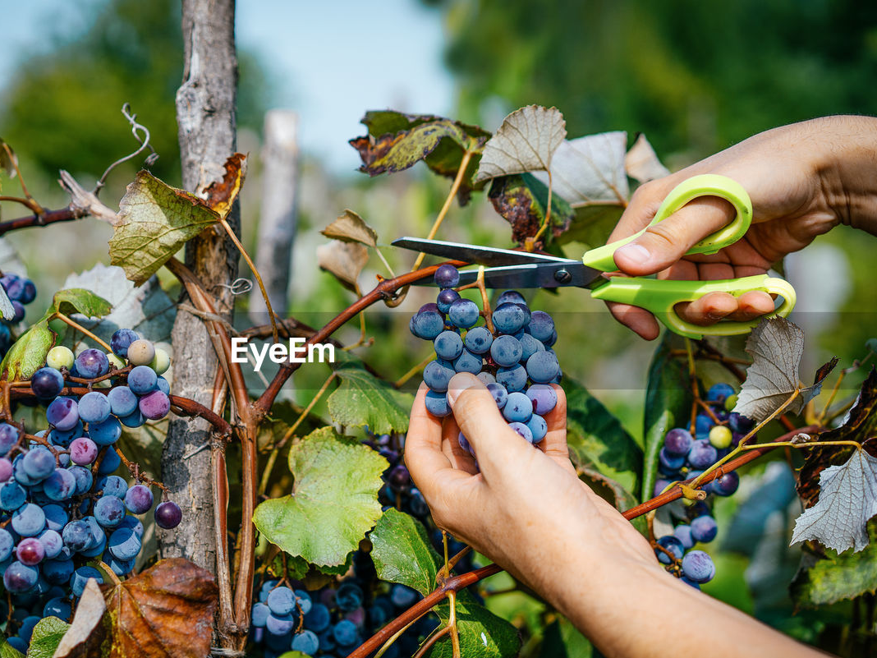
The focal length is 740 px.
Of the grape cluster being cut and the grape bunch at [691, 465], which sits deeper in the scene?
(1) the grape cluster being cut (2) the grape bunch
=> (2)
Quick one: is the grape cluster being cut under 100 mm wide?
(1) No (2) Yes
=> (2)
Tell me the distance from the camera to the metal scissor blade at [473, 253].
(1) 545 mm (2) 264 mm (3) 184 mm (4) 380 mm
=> (4)
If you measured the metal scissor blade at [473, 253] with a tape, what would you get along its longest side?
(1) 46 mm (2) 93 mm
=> (2)
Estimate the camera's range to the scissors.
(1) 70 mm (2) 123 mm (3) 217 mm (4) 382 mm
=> (4)
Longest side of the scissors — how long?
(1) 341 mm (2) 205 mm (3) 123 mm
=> (2)
